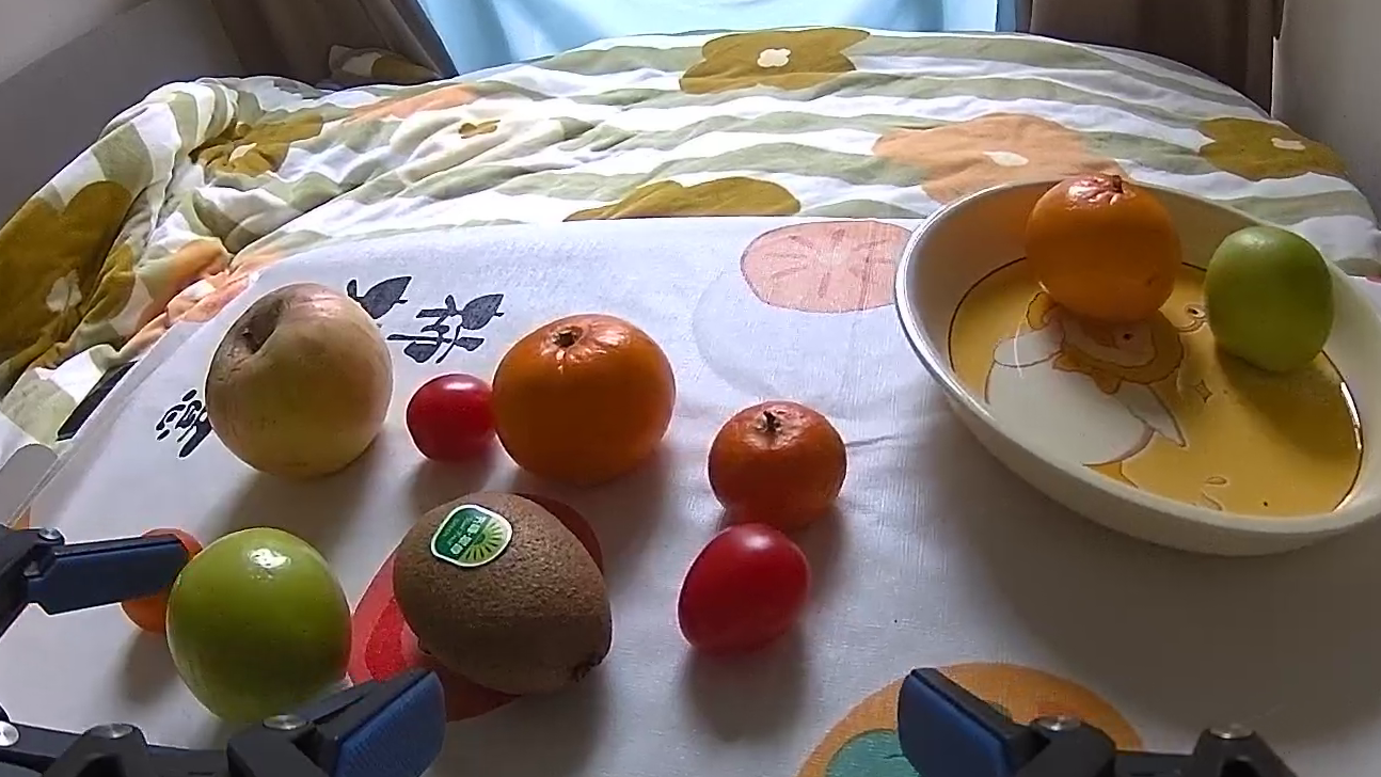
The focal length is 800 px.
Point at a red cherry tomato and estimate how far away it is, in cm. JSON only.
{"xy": [746, 587], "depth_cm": 19.1}
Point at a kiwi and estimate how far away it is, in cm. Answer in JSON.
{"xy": [521, 621], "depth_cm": 18.7}
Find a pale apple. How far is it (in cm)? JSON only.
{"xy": [301, 375], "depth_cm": 24.5}
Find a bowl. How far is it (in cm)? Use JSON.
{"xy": [1185, 447], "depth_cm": 21.5}
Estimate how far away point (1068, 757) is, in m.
0.080
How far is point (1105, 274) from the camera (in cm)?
23.8
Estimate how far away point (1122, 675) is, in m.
0.175
